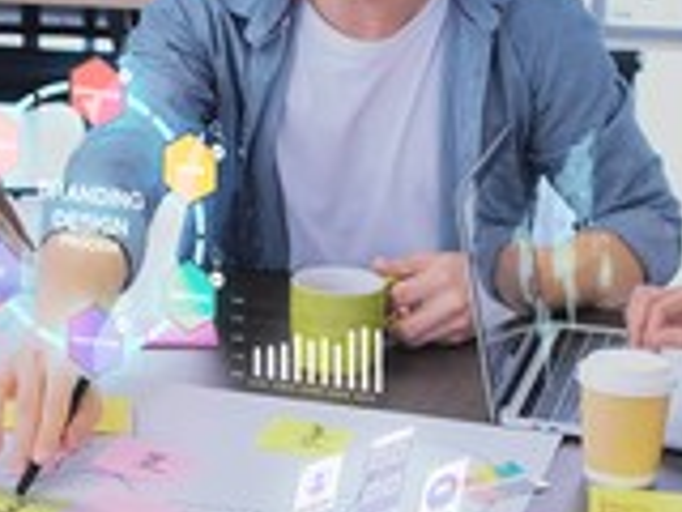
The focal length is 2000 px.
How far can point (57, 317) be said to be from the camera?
174cm

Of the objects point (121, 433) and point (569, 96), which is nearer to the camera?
point (121, 433)

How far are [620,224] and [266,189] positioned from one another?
39cm

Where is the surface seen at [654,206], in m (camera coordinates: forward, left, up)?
(2.13, -0.32, 0.05)

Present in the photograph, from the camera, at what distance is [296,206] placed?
2216mm

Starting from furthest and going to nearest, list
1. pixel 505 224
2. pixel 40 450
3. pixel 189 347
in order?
pixel 505 224 > pixel 189 347 > pixel 40 450

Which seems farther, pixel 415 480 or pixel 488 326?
pixel 488 326

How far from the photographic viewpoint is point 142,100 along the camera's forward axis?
221cm

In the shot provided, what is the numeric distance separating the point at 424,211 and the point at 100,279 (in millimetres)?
493

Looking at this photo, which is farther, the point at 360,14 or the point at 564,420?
the point at 360,14

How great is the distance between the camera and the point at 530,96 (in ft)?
7.31

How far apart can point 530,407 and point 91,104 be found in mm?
1336

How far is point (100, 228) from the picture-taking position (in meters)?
1.91

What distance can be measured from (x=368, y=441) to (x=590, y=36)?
0.88m

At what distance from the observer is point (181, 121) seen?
220 cm

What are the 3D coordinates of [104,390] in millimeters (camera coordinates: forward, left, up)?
(1572, 187, -106)

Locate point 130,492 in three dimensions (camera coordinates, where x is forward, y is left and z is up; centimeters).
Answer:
(137, 14, -16)

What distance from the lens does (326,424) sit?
5.03 ft

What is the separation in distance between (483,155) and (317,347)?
59 centimetres

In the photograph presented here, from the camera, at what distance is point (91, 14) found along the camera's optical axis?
4562 mm

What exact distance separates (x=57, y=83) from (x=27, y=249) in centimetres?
240

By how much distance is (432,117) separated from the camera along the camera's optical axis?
2211 mm

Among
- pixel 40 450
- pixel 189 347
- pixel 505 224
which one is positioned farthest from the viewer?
pixel 505 224
